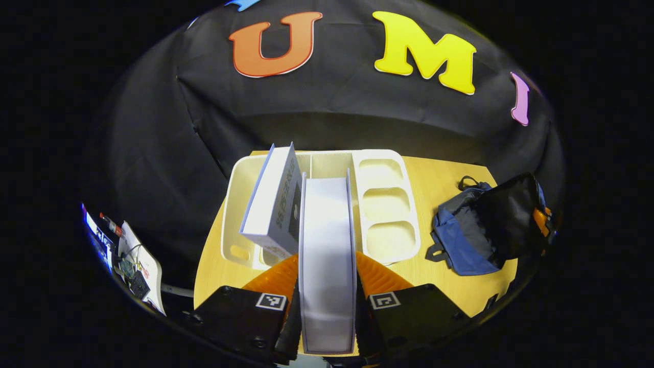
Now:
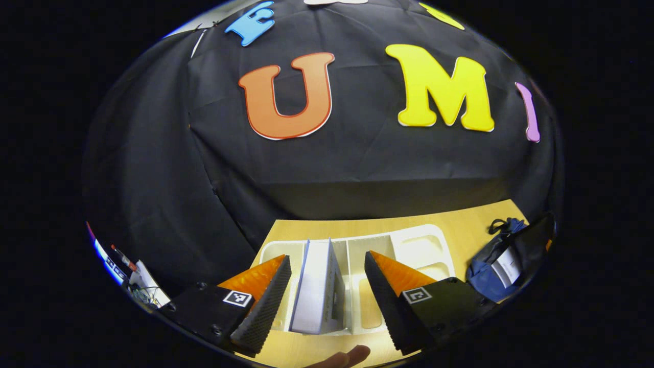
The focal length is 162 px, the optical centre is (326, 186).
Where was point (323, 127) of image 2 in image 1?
[302, 66]
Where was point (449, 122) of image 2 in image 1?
[426, 76]
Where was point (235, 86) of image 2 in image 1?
[225, 40]
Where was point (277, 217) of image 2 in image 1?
[253, 149]
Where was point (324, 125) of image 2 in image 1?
[303, 65]
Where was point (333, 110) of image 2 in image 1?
[313, 53]
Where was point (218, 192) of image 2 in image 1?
[199, 130]
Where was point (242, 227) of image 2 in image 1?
[220, 162]
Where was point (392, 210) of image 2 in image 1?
[362, 146]
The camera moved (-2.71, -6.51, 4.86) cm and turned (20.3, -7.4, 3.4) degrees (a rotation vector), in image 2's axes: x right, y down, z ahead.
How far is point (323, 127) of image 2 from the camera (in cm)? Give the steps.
In image 1: (302, 66)
Lens distortion: too large to triangulate
Estimated depth ≈ 41.2 cm
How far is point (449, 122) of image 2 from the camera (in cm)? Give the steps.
In image 1: (426, 76)
Lens distortion: too large to triangulate
Estimated depth ≈ 32.8 cm
